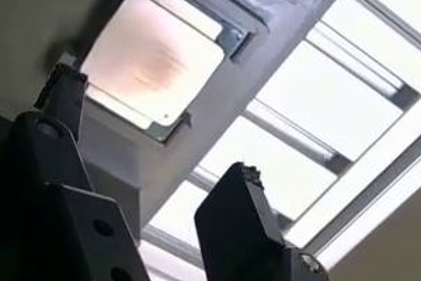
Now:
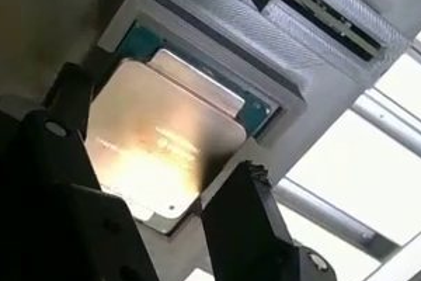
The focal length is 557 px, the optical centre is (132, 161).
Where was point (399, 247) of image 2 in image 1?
[351, 163]
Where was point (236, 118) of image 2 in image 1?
[216, 41]
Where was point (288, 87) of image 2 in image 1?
[256, 18]
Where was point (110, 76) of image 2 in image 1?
[119, 6]
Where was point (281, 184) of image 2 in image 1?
[251, 106]
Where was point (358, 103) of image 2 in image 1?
[311, 36]
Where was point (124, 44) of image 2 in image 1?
out of view
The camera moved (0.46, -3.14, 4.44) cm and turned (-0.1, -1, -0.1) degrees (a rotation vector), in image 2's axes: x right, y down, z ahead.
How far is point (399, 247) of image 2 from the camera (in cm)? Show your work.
Same point in image 1: (351, 163)
Lens distortion: small
Corrected for the turn = (351, 163) rotated by (0.1, 1, 0.1) degrees = (362, 162)
Parallax in y = 162 - 247 = -85 px
Pixels from centre = 162 - 161 = 1 px
Depth = (focal length * move down - pixels from centre * move ahead) / parallax = (557 * (-3.14) - 1 * 4.44) / (-85) = (-1748.98 - 4.44) / (-85) = -1753.42 / (-85) = 20.6 cm
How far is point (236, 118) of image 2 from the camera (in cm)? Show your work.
Same point in image 1: (216, 41)
Lens distortion: small
Corrected for the turn = (216, 41) rotated by (0.1, 1, 0.1) degrees = (226, 40)
Parallax in y = 40 - 118 = -78 px
Pixels from centre = 40 - 161 = -121 px
Depth = (focal length * move down - pixels from centre * move ahead) / parallax = (557 * (-3.14) - (-121) * 4.44) / (-78) = (-1748.98 - (-537.24)) / (-78) = -1211.74 / (-78) = 15.5 cm
